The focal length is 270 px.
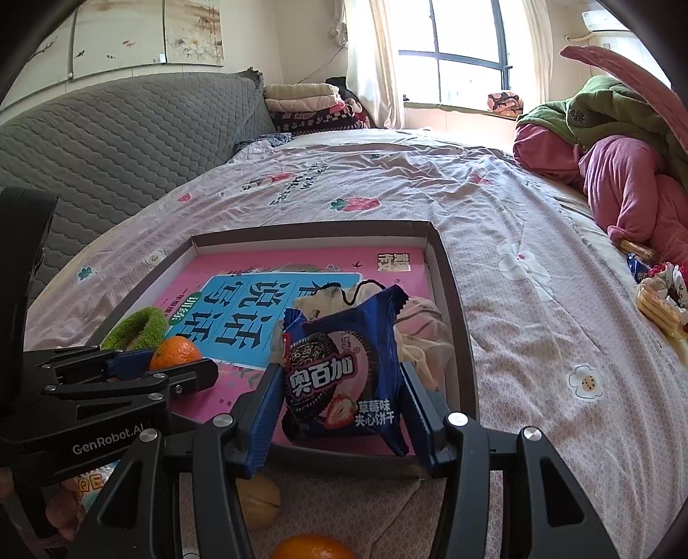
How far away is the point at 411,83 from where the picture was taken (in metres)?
2.30

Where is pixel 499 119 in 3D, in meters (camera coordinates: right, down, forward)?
(1.627, -1.875, 1.883)

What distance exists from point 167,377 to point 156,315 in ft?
0.39

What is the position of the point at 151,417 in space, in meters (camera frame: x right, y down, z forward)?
(-0.075, 0.046, 0.077)

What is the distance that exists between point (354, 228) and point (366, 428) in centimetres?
22.3

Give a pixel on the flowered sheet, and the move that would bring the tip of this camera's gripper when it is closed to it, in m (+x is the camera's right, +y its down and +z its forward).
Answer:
(516, 266), offset (0.177, -0.071, 0.096)

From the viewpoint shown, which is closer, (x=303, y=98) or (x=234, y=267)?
(x=234, y=267)

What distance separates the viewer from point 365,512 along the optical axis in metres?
0.10

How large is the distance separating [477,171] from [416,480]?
576 millimetres

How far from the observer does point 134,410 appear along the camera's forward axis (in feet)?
0.23

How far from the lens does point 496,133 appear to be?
6.508ft

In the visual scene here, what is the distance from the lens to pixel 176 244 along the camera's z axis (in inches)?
13.72

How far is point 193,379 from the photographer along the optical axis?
129 millimetres

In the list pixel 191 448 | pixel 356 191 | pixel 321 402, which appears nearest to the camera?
pixel 191 448

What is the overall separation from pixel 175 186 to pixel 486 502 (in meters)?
1.14

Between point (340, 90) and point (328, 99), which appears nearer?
point (328, 99)

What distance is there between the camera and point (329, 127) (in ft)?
5.11

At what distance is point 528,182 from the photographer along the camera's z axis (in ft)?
1.45
